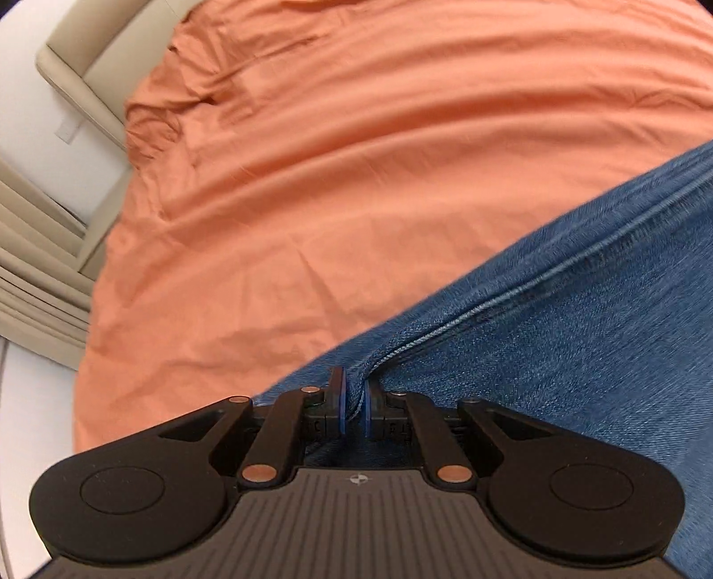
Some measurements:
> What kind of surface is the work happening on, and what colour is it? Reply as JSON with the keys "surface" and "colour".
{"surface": "bed with a sheet", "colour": "orange"}
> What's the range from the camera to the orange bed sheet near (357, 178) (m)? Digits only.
0.220
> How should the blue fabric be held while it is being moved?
Pinch the seamed edge firmly and lift slowly
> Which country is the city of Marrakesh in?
Marrakesh is in Morocco.
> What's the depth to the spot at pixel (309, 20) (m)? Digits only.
0.427
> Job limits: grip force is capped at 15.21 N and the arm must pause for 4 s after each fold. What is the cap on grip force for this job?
15.21 N
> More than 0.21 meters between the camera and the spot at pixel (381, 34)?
Yes.
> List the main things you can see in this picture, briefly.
Orange sheet, blue denim, black gripper, beige headboard, curtain
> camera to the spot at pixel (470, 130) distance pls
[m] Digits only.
0.191
